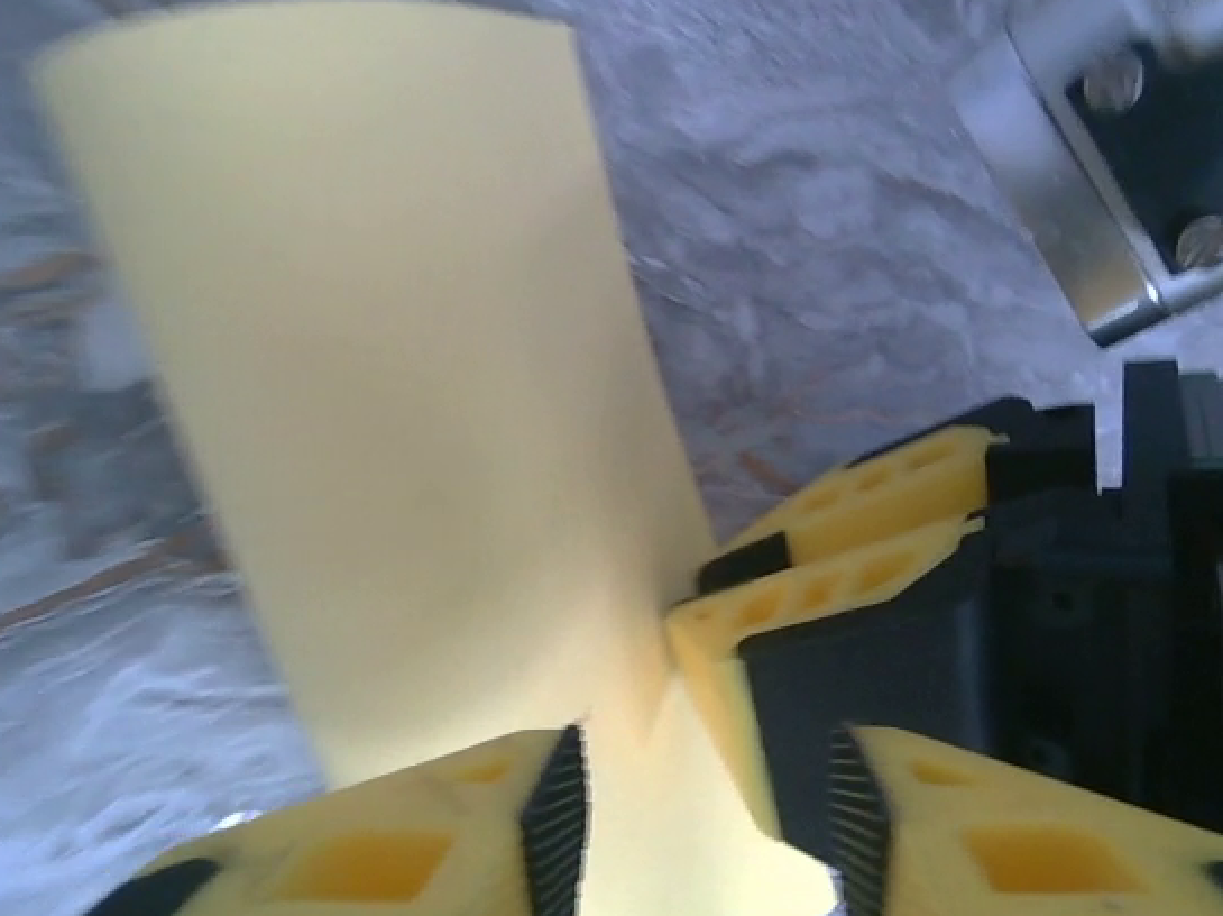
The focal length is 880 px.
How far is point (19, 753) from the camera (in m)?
0.120
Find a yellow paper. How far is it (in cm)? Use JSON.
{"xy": [348, 194], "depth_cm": 14.0}
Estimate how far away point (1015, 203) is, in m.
0.100
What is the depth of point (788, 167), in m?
0.187
